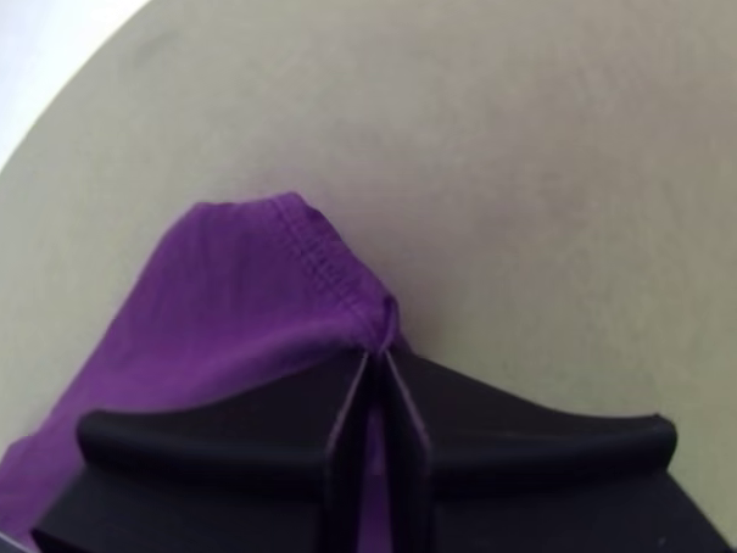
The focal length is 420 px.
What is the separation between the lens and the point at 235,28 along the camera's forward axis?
162 millimetres

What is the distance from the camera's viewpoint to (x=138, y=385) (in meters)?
0.141

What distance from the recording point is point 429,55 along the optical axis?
145 mm

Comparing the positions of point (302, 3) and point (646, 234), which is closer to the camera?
point (646, 234)

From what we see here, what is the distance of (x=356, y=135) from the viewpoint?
149 mm

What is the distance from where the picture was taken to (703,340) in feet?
0.398

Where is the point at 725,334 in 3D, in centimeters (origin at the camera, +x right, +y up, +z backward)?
(14.0, -2.6, -11.9)

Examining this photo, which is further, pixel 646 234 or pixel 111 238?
pixel 111 238

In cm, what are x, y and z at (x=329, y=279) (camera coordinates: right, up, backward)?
(-1.1, -0.1, -12.3)

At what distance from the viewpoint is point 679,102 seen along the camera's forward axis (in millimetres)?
125

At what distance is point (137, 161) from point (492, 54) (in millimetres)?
162

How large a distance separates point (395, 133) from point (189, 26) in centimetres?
12.4

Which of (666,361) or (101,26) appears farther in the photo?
(101,26)

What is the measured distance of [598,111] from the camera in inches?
5.21

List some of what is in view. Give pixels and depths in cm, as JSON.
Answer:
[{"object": "cloth", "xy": [208, 299], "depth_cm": 13.3}]

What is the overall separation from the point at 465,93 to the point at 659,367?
0.414 feet

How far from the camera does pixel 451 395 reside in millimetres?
66

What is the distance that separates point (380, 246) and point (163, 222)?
0.094m
